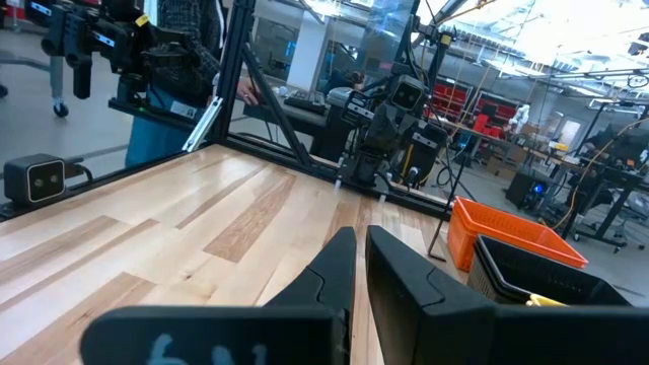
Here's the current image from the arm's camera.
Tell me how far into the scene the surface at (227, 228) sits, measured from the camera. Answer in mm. 464 mm
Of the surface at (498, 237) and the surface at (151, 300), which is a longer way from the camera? The surface at (498, 237)
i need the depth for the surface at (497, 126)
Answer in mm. 5030 mm
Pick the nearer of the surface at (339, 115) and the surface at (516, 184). The surface at (339, 115)
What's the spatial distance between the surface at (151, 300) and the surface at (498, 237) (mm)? 405 mm
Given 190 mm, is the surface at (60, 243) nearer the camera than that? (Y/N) N
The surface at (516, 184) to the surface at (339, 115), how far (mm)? 5250 mm
